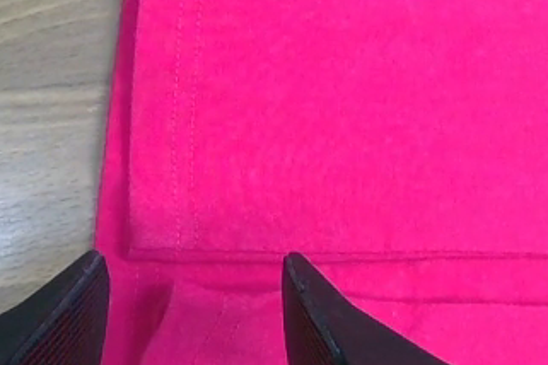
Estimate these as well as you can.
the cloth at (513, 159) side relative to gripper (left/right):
right
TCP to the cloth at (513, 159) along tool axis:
8.6 centimetres
